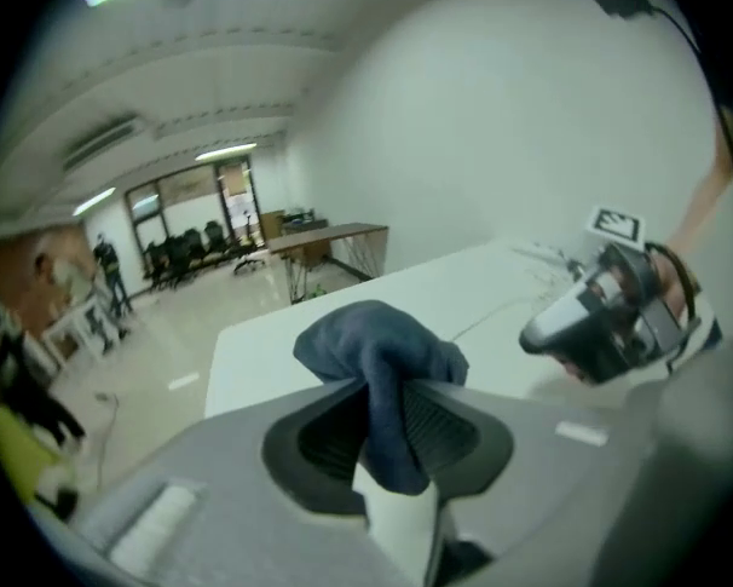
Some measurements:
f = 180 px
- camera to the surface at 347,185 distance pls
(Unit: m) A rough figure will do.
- Its depth is about 1.8 meters.
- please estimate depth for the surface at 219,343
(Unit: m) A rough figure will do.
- I'd say 0.3 meters.
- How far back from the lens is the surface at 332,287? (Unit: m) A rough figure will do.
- Looks like 2.2 meters.
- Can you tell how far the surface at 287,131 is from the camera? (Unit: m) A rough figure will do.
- About 2.9 meters.
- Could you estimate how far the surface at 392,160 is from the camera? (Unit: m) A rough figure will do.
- It's 1.2 meters away.
